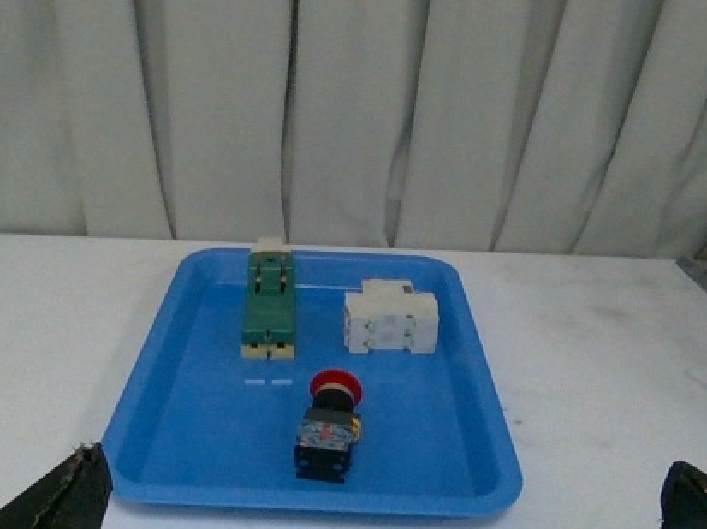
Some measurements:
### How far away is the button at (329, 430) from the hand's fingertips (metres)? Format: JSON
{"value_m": 0.347}

